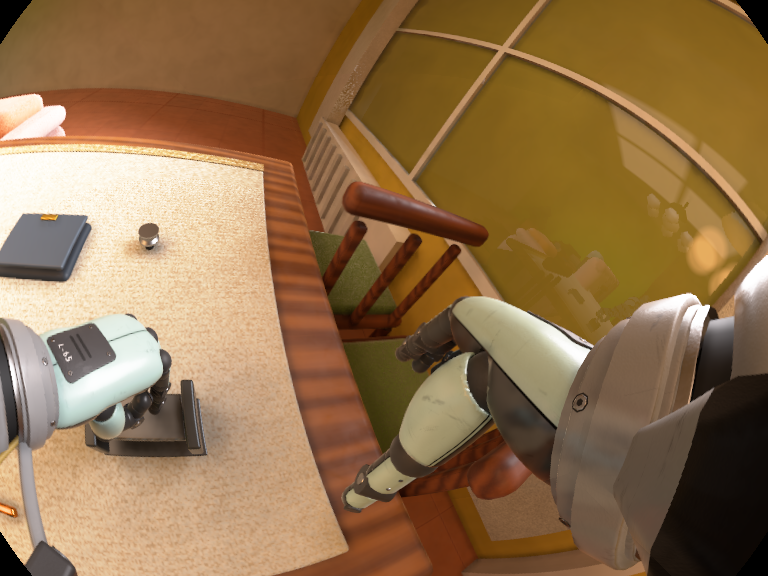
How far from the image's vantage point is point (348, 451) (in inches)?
12.49

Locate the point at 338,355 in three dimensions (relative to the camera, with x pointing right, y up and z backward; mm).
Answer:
(-71, -106, -416)

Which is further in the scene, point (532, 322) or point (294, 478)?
point (294, 478)

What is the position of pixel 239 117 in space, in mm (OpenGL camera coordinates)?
(-1787, 2109, -2602)

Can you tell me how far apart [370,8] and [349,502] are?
12.747ft

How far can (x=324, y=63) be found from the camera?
288.9cm

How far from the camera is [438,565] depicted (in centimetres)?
73.8

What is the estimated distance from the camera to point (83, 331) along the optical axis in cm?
9.0

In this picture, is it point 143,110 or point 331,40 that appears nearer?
point 143,110

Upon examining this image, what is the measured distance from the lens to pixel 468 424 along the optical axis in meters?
0.079

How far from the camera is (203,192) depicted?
1.527 ft

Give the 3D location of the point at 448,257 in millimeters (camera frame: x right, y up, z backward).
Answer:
(170, 81, -708)

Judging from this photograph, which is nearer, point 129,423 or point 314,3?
point 129,423

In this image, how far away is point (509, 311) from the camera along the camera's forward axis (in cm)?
9.4

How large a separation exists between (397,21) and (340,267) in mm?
2276

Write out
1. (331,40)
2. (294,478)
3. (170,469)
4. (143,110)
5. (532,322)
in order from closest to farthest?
(532,322)
(170,469)
(294,478)
(143,110)
(331,40)

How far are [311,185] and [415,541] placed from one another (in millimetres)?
2250

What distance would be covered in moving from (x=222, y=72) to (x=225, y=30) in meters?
0.636

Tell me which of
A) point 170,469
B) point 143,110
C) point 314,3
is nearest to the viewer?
point 170,469

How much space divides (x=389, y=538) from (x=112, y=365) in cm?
35.7

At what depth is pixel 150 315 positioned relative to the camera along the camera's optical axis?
0.270 meters

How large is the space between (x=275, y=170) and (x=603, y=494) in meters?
0.834

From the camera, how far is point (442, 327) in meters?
0.148
